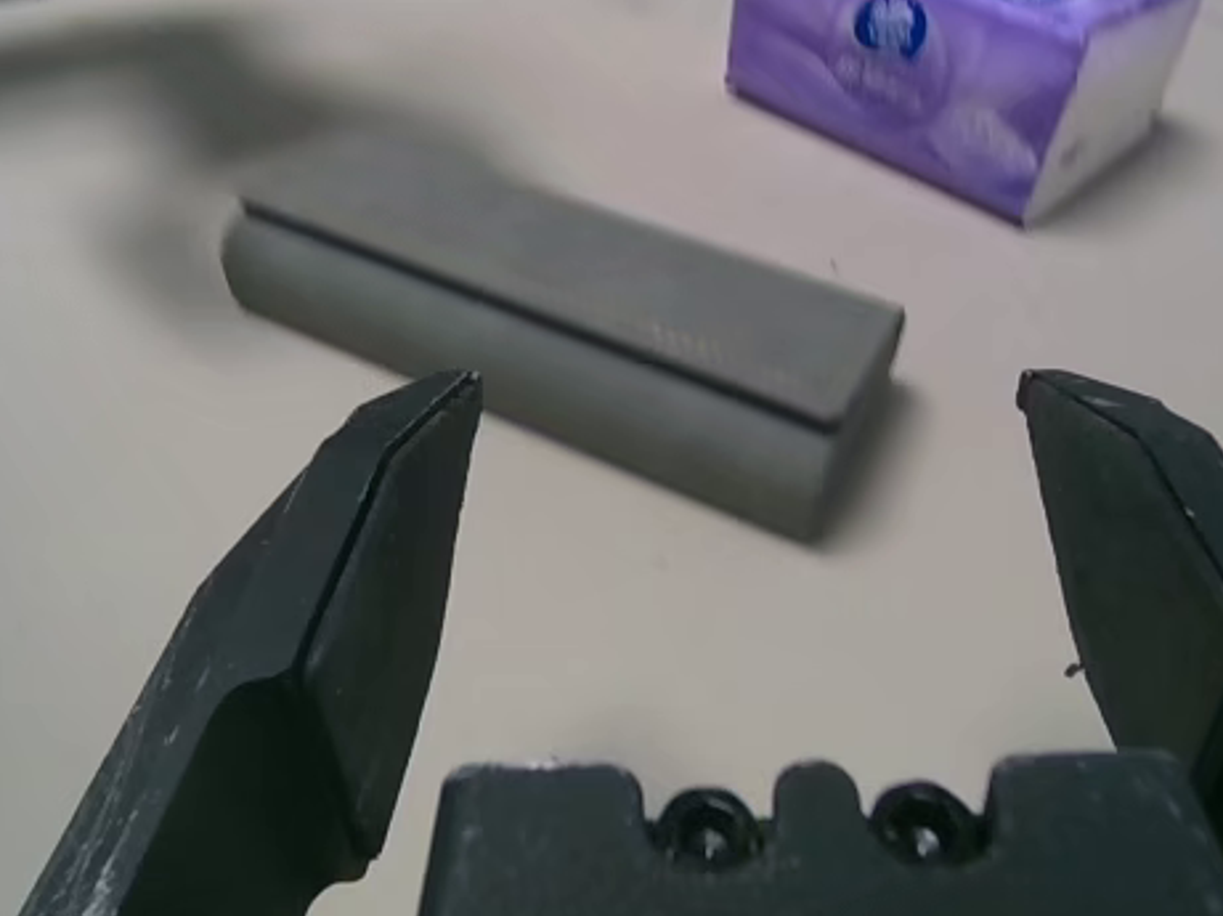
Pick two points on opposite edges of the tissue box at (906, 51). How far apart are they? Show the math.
Physical span ~ 14.3 cm
Opposite edges: (733, 14), (1156, 105)
Span in the image = sqrt((1156 - 733)**2 + (105 - 14)**2) = 433 px
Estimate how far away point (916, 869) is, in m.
0.06
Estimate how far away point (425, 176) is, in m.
0.27
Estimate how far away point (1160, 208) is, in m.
0.34
